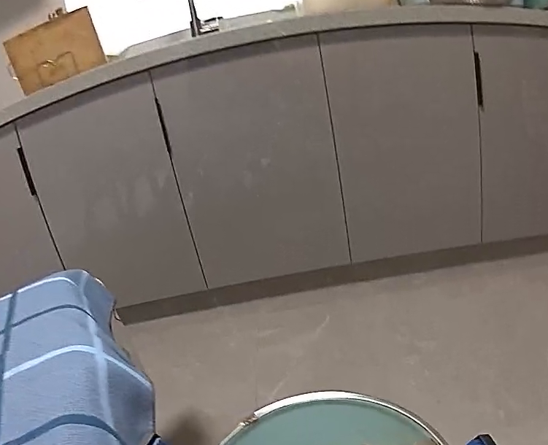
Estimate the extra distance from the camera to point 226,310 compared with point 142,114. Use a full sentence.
With point 142,114 set to zero depth, point 226,310 sits at 8.3 in.
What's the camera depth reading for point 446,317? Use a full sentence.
The estimated depth of point 446,317 from the camera is 43.4 in.
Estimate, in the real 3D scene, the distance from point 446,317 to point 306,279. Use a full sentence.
The real-world distance between point 446,317 and point 306,279 is approximately 17.0 in.
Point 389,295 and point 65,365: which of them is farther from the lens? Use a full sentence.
Of the two, point 389,295 and point 65,365, the farther is point 389,295.
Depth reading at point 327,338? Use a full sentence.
In camera coordinates, point 327,338 has a depth of 44.3 in.
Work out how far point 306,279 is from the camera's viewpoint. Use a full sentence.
Looking through the camera, point 306,279 is about 52.6 in away.
